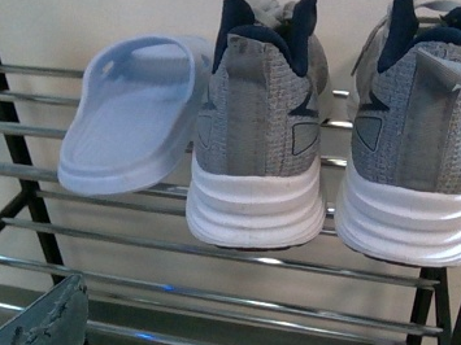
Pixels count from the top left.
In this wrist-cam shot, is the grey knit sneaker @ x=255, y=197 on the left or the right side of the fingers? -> left
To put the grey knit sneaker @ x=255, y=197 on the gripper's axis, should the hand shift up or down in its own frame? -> down
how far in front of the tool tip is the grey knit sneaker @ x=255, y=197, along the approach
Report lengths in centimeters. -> 15.4 cm
